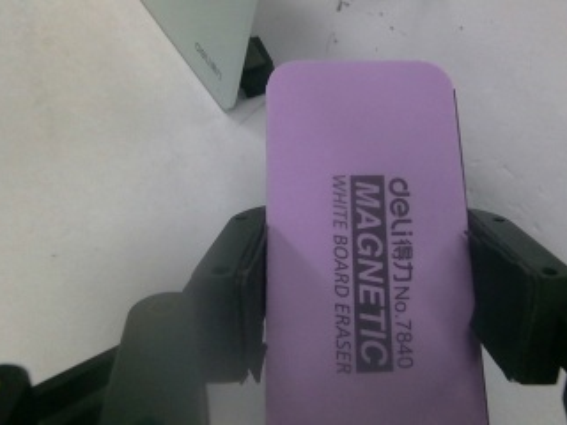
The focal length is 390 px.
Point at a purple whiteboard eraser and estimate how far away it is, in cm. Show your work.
Location: (374, 362)
Opposite edges: (268, 243), (466, 243)
Size in the image = 466 − 268 = 198 px
Actual size ≈ 4.4 cm
Depth = focal length × actual size ÷ size in the image = 390 × 4.4 ÷ 198 = 8.7 cm
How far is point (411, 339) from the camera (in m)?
0.083
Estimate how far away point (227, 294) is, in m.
0.069
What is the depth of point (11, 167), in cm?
15.9
